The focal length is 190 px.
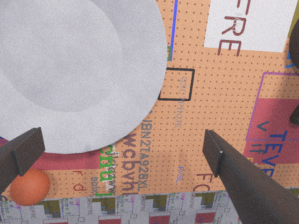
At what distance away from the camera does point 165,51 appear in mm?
206

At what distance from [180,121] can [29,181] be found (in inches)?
7.70

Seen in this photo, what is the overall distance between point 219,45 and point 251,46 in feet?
0.135

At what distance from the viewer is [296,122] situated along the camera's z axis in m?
0.270

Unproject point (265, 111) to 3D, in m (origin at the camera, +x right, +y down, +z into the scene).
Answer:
(0.162, 0.000, 0.272)

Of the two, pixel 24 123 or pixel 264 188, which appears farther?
pixel 24 123

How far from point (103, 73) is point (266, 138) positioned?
0.824ft

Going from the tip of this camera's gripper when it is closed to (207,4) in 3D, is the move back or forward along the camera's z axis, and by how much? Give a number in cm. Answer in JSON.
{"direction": "forward", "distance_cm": 8.5}

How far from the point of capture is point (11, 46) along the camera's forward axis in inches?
7.81

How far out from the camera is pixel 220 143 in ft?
0.359

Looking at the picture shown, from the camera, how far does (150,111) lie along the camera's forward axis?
24.8 cm

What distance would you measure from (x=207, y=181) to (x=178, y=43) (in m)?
0.211

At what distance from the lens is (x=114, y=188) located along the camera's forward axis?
11.14 inches

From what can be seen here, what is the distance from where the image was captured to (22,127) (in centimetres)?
21.9

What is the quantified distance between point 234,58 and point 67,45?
194mm

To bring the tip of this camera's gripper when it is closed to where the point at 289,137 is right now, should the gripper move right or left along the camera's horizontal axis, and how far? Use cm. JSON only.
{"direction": "right", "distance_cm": 22.7}

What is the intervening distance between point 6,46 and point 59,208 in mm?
1124

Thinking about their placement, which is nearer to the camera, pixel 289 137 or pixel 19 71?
pixel 19 71

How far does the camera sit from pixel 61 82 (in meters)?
0.217

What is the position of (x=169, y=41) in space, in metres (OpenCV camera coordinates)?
(0.023, -0.080, 0.221)

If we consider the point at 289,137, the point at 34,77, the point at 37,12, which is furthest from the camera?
the point at 289,137

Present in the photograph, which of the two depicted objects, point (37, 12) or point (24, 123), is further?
point (24, 123)

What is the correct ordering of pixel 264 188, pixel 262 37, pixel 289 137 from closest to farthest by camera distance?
pixel 264 188 → pixel 262 37 → pixel 289 137

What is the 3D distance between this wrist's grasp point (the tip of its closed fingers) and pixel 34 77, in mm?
148

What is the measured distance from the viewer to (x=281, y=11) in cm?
22.7

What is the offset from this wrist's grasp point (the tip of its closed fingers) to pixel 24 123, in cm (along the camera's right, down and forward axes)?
(-12.5, -0.5, 9.1)

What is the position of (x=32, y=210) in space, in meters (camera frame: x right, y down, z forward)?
(-0.637, 0.535, 1.055)
